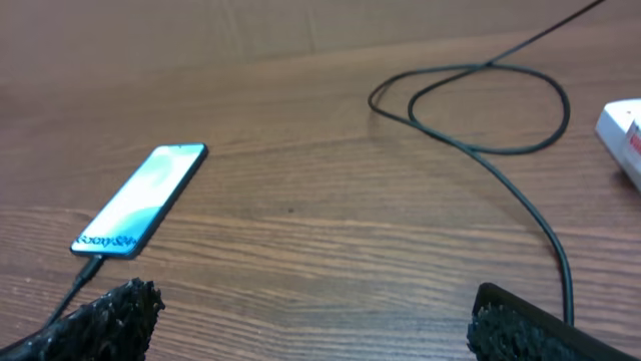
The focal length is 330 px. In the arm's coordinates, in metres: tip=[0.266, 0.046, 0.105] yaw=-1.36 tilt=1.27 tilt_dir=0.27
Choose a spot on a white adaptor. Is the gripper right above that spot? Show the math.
White adaptor: at (619, 120)
Going straight down, the gripper lands: below the image
Offset right in the image ~ 0.226 m
Offset up in the image ~ 0.176 m
Image right, in the arm's axes = (cos(yaw), sin(yaw)) = (cos(-1.36), sin(-1.36)) = (0.209, -0.978)
Image up, in the arm's axes = (-sin(yaw), cos(yaw)) = (0.978, 0.209)
Move = offset right * image right + offset up * image up = 0.226 * (0.209, -0.978) + 0.176 * (0.978, 0.209) = (0.219, -0.184) m
Goal = tip + move = (0.266, 0.046) + (0.219, -0.184) = (0.485, -0.138) m
Length of the move = sqrt(0.219**2 + (-0.184)**2) = 0.286 m
Lined up (within 0.02 m)? 0.286 >= 0.02, so no
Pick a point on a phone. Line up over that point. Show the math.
Phone: at (116, 235)
Going straight down, the gripper lands: below the image
Offset right in the image ~ -0.211 m
Offset up in the image ~ 0.138 m
Image right, in the arm's axes = (cos(yaw), sin(yaw)) = (cos(-1.36), sin(-1.36)) = (0.209, -0.978)
Image up, in the arm's axes = (-sin(yaw), cos(yaw)) = (0.978, 0.209)
Move = offset right * image right + offset up * image up = -0.211 * (0.209, -0.978) + 0.138 * (0.978, 0.209) = (0.091, 0.235) m
Goal = tip + move = (0.266, 0.046) + (0.091, 0.235) = (0.357, 0.281) m
Length of the move = sqrt(0.091**2 + 0.235**2) = 0.252 m
Lined up before moving (within 0.02 m)? 0.252 >= 0.02, so no
